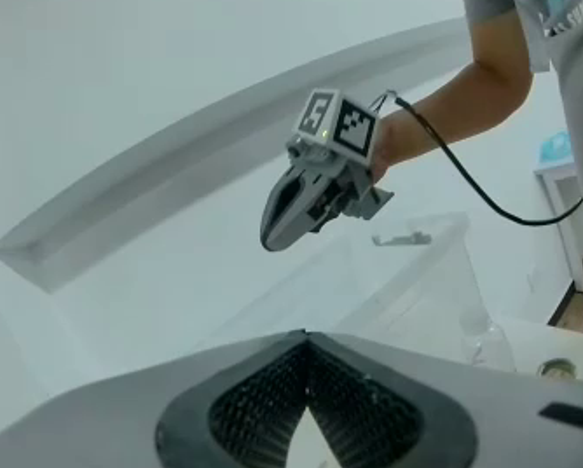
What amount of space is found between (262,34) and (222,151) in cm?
31.9

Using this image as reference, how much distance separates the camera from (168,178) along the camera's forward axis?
2.181ft

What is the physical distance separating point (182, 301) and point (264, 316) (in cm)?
22.4

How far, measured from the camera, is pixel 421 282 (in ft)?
1.186

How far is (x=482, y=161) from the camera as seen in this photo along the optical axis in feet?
2.668

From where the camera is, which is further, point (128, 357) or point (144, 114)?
point (128, 357)

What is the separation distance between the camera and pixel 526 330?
852 millimetres

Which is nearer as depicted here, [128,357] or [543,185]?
[128,357]

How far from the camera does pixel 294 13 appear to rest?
1.705 feet

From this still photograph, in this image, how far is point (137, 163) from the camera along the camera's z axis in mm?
593

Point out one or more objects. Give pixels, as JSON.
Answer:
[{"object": "clear box", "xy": [435, 275]}]

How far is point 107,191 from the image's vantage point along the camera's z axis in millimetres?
637

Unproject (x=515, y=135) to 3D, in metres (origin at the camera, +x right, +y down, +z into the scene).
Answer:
(0.947, -0.392, 0.843)

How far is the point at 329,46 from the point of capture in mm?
545

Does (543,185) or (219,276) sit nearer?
(219,276)

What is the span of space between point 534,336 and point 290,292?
1.068 meters

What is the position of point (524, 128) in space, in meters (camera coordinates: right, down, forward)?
(1.027, -0.438, 0.855)

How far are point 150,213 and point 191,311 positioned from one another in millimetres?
282
